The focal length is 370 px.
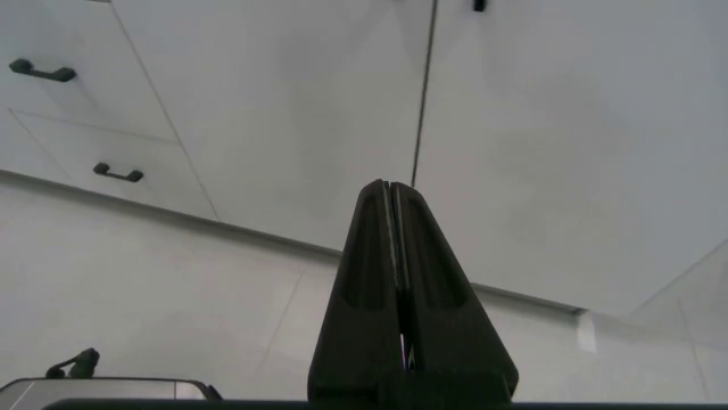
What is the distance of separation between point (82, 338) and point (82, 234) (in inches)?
10.99

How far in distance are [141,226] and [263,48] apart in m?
0.66

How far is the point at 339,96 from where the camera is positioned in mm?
464

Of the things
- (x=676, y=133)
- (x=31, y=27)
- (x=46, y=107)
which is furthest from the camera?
(x=46, y=107)

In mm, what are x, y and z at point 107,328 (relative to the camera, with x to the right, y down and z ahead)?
(-504, 247, 735)

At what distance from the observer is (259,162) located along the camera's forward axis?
0.60 m

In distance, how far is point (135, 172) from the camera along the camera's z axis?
2.333 feet

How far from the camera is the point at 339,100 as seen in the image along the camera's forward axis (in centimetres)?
46.9

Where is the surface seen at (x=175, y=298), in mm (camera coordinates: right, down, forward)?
(-385, 196, 770)

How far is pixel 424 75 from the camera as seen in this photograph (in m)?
0.41

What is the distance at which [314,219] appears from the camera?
67.4cm

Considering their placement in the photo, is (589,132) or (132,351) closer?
(589,132)

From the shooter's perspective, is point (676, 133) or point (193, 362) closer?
point (676, 133)

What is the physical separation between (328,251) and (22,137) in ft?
2.19

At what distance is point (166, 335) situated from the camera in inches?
28.40

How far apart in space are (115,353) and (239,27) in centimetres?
64.8

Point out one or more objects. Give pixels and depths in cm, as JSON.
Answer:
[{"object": "white cabinet doors", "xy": [284, 103], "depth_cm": 49.5}]

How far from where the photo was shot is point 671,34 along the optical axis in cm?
32.0
